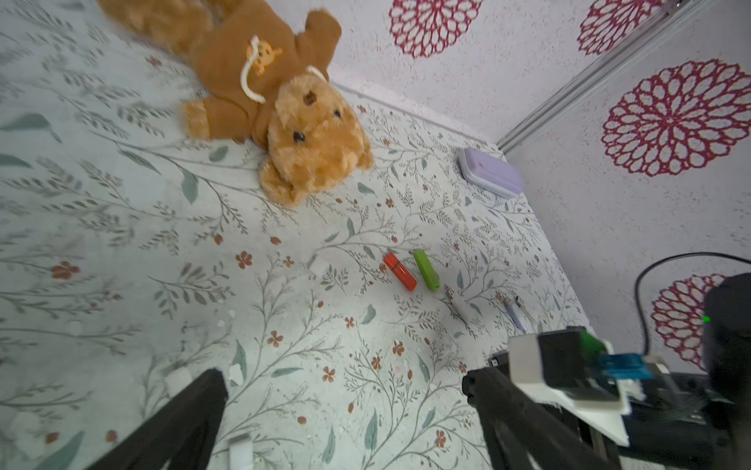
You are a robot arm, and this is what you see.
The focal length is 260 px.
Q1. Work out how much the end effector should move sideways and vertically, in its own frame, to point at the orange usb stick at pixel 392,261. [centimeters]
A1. right: 4.8, down: 10.6

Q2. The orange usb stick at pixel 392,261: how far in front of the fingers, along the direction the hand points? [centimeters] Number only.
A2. 24.0

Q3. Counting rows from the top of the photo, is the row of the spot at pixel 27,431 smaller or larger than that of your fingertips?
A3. larger

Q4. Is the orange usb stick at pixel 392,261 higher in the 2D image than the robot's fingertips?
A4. yes

